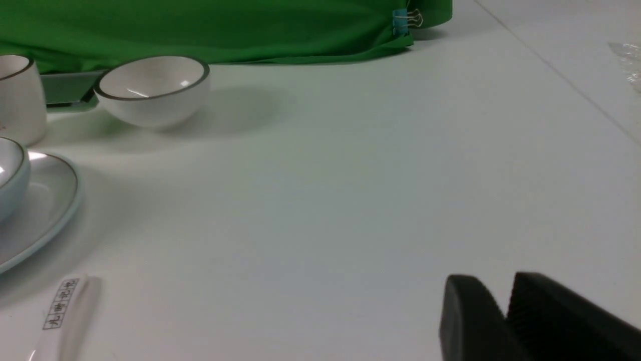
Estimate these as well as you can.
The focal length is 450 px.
Distance of the surface at (604,234) relative to the surface at (306,285)? A rough figure will do. Tell me briefly.
=> Approximately 9 inches.
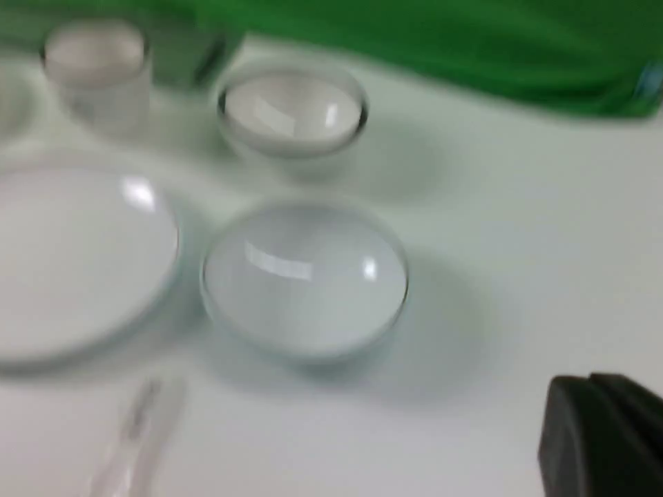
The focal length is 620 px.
Distance of the surface at (448,416) relative to the surface at (190,327)? A rough figure will do. Tell me briefly.
=> Approximately 6 inches.
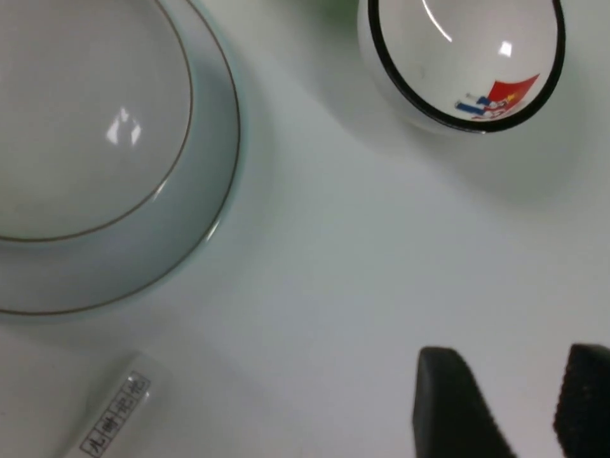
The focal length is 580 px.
Distance of the surface at (236,354) relative to the surface at (471,209)? A rough figure will do. Tell me briefly.
=> Approximately 6 inches.
